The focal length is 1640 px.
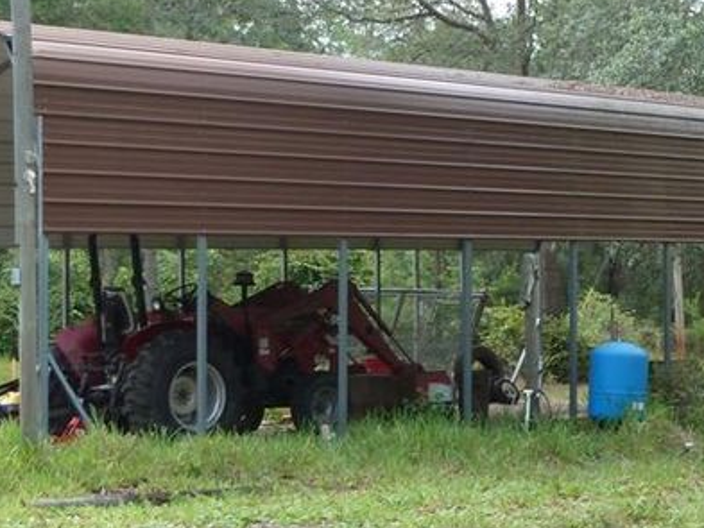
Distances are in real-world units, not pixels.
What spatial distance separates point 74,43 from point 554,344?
12089 mm

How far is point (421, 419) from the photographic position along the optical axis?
13.5 metres

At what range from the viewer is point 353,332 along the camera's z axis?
48.5ft

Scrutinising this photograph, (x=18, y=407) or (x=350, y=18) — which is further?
(x=350, y=18)

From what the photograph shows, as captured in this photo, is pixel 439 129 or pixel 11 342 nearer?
pixel 439 129

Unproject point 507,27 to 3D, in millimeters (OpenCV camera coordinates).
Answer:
(2709, -4102, 28462)

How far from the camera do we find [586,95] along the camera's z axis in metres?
15.9

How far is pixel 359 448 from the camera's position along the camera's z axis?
12.4 meters

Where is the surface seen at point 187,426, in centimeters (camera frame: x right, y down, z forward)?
(-134, 133, 1347)

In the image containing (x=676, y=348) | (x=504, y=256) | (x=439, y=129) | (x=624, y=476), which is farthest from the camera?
(x=504, y=256)

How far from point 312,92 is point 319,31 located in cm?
1545

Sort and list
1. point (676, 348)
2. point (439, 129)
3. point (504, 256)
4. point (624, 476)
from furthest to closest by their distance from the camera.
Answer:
point (504, 256)
point (676, 348)
point (439, 129)
point (624, 476)

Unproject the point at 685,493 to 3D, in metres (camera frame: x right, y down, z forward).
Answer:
(2.21, 1.52, 10.78)

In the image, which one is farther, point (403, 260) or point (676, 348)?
point (403, 260)

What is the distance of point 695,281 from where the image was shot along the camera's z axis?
28.5 m

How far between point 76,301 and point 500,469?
1709cm

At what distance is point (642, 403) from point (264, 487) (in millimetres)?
5213

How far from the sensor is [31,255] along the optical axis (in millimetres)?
11731

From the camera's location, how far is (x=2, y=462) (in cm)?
1094

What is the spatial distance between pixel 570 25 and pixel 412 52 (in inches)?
285

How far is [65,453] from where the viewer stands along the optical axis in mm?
11203

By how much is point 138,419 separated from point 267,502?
3.06m

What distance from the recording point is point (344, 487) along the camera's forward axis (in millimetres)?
11140
